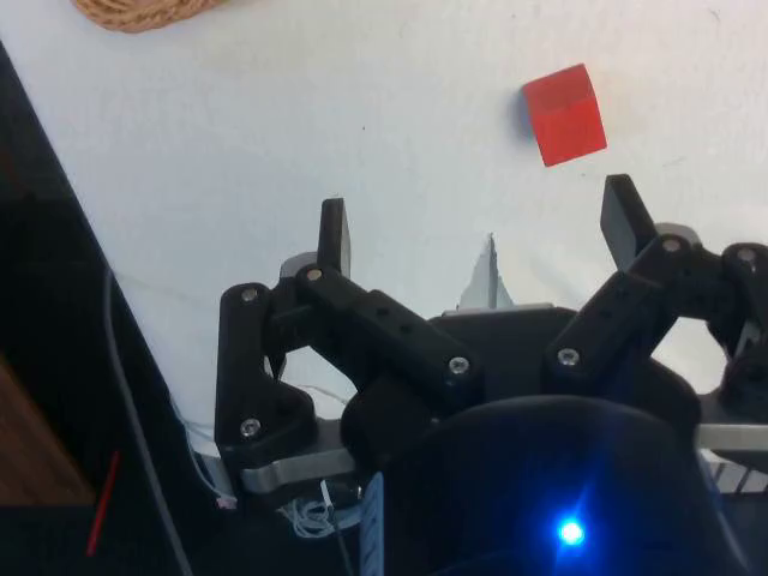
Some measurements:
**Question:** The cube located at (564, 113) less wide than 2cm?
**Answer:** no

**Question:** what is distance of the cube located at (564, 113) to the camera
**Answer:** Around 542mm.

